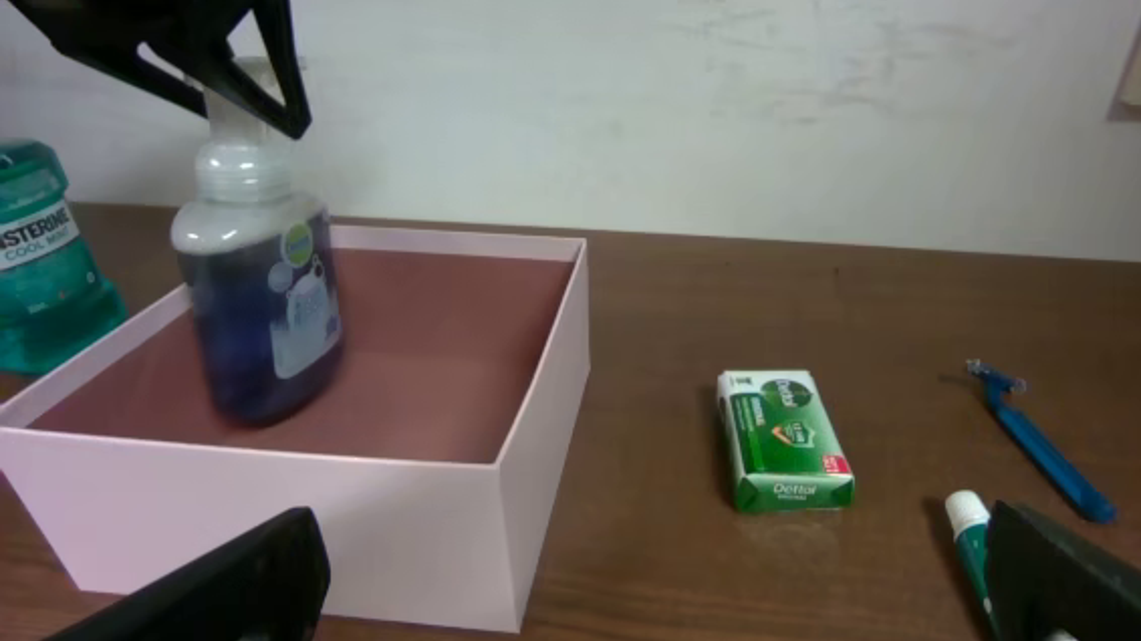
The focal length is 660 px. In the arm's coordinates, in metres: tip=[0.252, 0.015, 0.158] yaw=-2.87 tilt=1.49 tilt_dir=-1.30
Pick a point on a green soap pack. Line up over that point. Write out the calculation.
Green soap pack: at (787, 450)
Spot straight below the gripper: below the picture
Offset right in the picture ≈ 0.074 m
Offset up in the picture ≈ 0.184 m
Picture right, in the arm's axes = (cos(yaw), sin(yaw)) = (cos(-2.87), sin(-2.87)) = (-0.963, -0.268)
Picture up, in the arm's axes = (-sin(yaw), cos(yaw)) = (0.268, -0.963)
Move = offset right * picture right + offset up * picture up = 0.074 * (-0.963, -0.268) + 0.184 * (0.268, -0.963) = (-0.022, -0.197) m
Goal = tip + move = (0.252, 0.015) + (-0.022, -0.197) = (0.230, -0.182) m
Distance to move = sqrt((-0.022)^2 + (-0.197)^2) = 0.198 m
Lined up before moving (within 0.02 m)? 0.198 >= 0.02, so no
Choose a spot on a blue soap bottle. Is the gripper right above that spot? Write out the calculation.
Blue soap bottle: at (252, 228)
Spot straight below the gripper: below the picture
Offset right in the picture ≈ -0.180 m
Offset up in the picture ≈ 0.211 m
Picture right, in the arm's axes = (cos(yaw), sin(yaw)) = (cos(-2.87), sin(-2.87)) = (-0.963, -0.268)
Picture up, in the arm's axes = (-sin(yaw), cos(yaw)) = (0.268, -0.963)
Move = offset right * picture right + offset up * picture up = -0.180 * (-0.963, -0.268) + 0.211 * (0.268, -0.963) = (0.230, -0.155) m
Goal = tip + move = (0.252, 0.015) + (0.230, -0.155) = (0.482, -0.140) m
Distance to move = sqrt(0.230^2 + (-0.155)^2) = 0.277 m
Lined up (within 0.02 m)? 0.277 >= 0.02, so no
